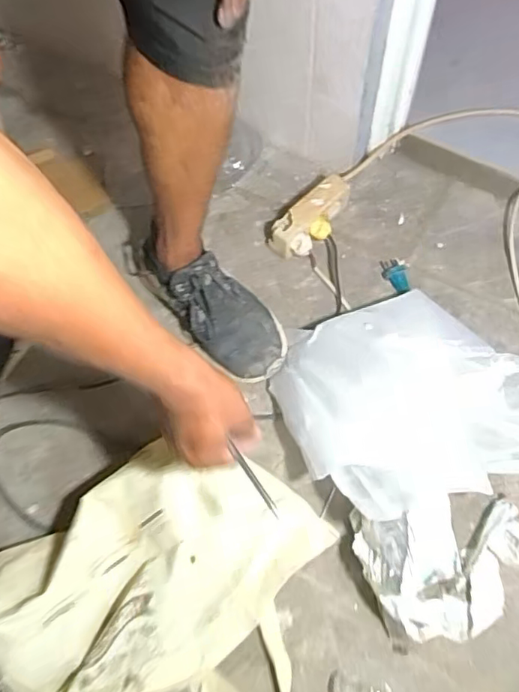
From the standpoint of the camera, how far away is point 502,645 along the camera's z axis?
2.053ft

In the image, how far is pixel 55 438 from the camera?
0.759 metres

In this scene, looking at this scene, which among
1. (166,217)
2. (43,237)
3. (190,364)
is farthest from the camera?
(166,217)

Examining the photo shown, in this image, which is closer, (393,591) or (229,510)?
(393,591)

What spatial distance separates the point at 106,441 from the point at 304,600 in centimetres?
33.0

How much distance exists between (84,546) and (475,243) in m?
0.732

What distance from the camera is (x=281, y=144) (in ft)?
3.313

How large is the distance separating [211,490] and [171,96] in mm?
444

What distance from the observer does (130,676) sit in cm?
59.2

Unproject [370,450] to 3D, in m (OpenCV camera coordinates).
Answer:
(0.134, 0.125, 0.667)

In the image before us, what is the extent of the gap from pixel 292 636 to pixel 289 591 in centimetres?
4.7

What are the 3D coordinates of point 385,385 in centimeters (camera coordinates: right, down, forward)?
(15.9, 5.0, 70.7)

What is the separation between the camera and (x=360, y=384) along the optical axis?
70.8cm

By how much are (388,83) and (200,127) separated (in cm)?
41.8

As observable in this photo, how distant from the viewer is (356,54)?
79.8 cm

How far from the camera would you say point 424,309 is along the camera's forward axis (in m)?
0.752

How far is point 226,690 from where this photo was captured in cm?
60.2

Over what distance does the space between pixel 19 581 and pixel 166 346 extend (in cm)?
33.9

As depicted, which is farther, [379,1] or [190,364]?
[379,1]

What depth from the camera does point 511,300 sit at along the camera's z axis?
85.6cm

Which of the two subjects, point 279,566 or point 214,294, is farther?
point 214,294

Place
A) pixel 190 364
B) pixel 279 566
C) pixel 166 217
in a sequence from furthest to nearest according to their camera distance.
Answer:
pixel 166 217
pixel 279 566
pixel 190 364

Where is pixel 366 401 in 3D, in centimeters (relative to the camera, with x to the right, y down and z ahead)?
(13.4, 7.0, 69.9)
